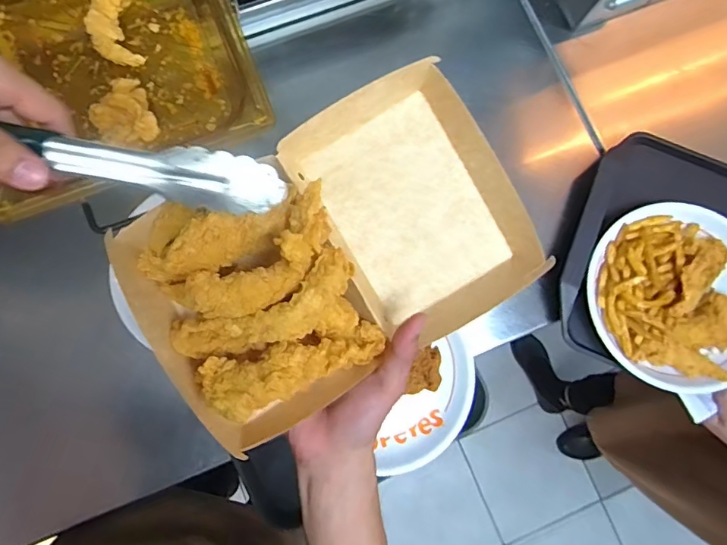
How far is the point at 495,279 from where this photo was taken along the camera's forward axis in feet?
1.29

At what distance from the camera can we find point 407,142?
390 millimetres

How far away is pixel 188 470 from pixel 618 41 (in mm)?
776

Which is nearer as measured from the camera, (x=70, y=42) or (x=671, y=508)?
(x=70, y=42)

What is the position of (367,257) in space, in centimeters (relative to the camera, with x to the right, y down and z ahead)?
(0.2, -1.3, 39.7)

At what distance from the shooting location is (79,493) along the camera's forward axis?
0.59 m

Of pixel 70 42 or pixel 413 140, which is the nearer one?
pixel 413 140

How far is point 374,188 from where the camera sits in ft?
1.30

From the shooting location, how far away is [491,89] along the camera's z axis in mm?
789

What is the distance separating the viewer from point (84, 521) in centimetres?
58.9

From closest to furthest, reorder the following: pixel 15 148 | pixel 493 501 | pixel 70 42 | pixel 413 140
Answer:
pixel 15 148 < pixel 413 140 < pixel 70 42 < pixel 493 501

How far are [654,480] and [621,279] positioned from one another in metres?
0.57

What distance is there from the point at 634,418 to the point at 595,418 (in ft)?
0.52

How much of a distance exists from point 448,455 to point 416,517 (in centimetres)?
18.7

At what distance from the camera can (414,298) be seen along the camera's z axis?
15.78 inches

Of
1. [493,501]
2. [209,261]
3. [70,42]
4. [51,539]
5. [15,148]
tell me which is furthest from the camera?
[493,501]

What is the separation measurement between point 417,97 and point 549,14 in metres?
0.45

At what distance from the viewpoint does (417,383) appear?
55.7 centimetres

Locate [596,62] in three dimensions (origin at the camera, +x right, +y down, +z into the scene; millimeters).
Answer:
(313, -285, 686)

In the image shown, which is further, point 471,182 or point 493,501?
point 493,501

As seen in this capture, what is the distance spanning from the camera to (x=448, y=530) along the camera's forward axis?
1395mm

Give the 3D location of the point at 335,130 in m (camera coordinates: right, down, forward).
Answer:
(-0.022, -0.110, 0.381)

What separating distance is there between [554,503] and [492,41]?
1203 millimetres
